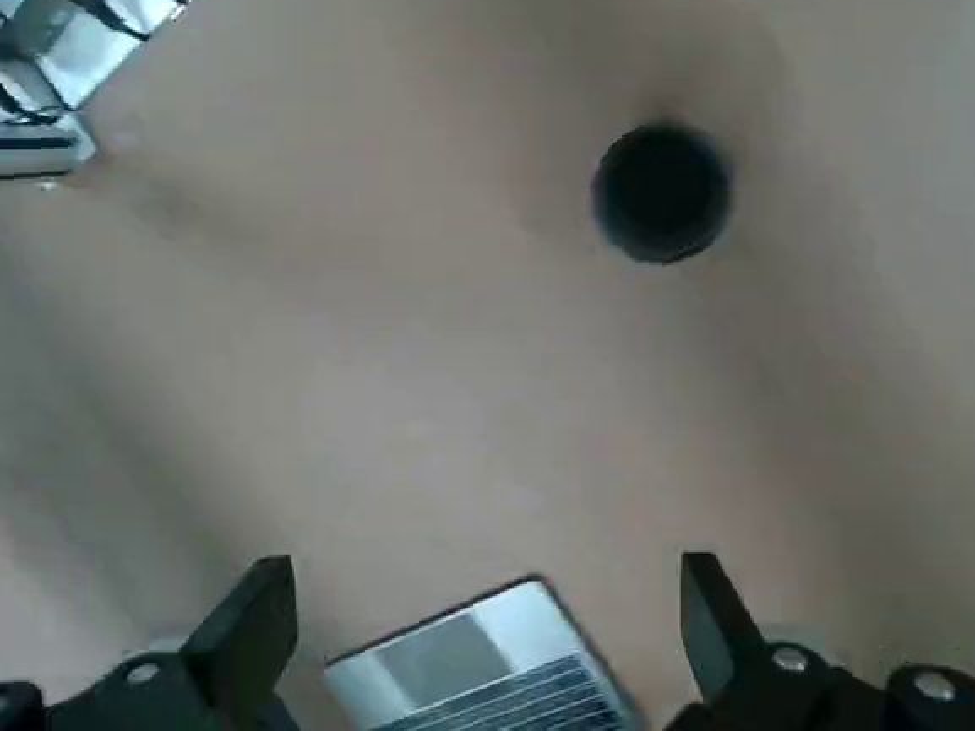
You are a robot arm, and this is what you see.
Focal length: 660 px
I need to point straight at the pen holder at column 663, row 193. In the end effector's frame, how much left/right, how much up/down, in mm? right: 109 mm, up: 117 mm
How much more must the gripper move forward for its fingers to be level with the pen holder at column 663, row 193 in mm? around 358 mm
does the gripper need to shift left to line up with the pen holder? nope
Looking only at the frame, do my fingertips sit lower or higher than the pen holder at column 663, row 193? lower
